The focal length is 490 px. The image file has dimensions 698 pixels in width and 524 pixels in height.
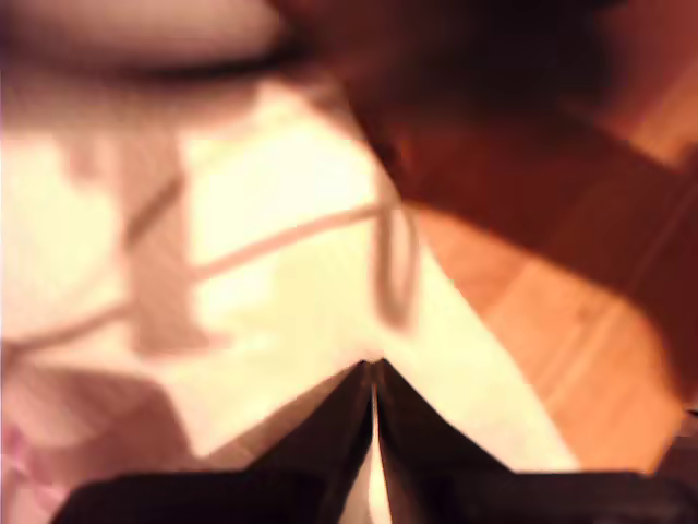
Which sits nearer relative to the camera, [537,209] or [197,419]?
[197,419]

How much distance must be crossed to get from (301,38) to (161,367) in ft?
0.357

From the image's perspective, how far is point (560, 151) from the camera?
18.3 centimetres

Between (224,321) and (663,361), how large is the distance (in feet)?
0.535

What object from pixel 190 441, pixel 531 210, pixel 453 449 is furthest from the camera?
pixel 531 210

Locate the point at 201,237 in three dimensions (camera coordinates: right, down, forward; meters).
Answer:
(-0.047, -0.010, 0.144)

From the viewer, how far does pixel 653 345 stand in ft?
0.619

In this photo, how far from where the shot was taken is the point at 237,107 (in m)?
0.151

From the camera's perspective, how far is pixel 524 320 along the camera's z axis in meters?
0.171

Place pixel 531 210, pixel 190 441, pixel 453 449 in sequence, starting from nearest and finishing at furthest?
1. pixel 453 449
2. pixel 190 441
3. pixel 531 210

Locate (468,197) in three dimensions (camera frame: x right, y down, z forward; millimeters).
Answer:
(37, -26, 169)

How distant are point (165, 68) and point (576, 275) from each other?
0.504 ft

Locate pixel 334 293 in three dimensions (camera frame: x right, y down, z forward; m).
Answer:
(-0.008, 0.006, 0.151)

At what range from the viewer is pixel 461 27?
6.84 inches

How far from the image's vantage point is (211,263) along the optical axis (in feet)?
0.470

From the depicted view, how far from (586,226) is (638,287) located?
3.2cm

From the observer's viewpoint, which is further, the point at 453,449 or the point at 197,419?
the point at 197,419

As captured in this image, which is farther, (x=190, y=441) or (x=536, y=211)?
(x=536, y=211)

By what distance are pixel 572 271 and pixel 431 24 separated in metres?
0.100

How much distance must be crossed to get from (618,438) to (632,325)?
0.041m

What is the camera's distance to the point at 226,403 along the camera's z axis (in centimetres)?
13.7

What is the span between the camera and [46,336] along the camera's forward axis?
0.129 meters

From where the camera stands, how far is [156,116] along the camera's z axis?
14.7 centimetres
